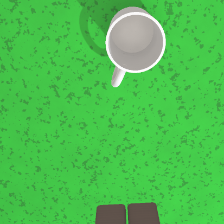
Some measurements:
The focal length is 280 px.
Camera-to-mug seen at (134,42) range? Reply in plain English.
It's about 41.4 cm away.
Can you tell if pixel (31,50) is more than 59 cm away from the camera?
nope
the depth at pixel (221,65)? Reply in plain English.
Maybe 42.8 cm.
